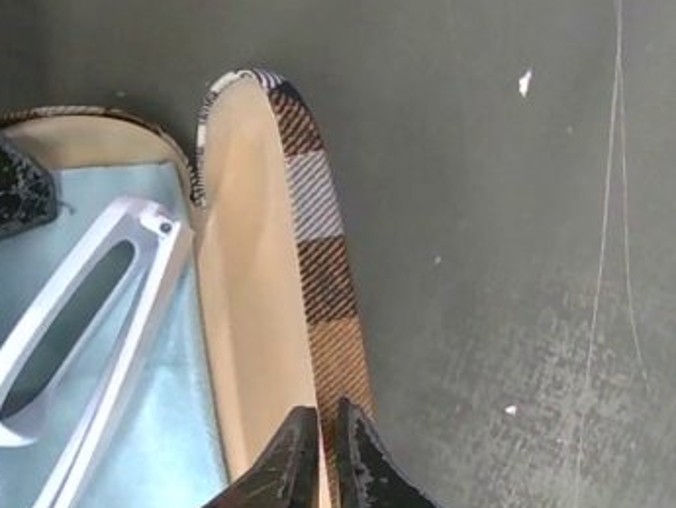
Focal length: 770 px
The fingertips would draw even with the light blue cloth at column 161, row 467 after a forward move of 2 cm.
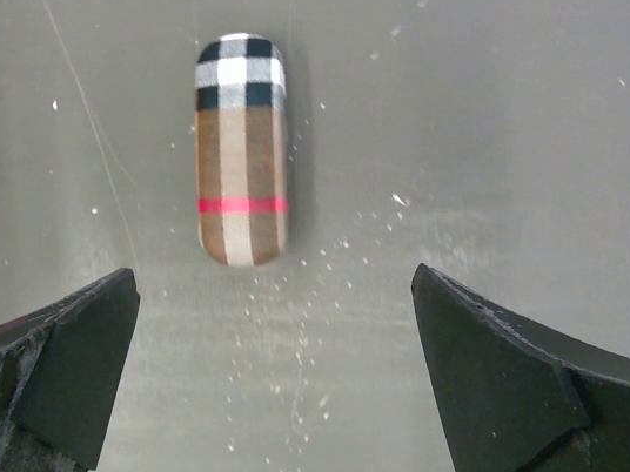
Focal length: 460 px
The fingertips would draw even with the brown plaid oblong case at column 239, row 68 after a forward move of 19 cm.
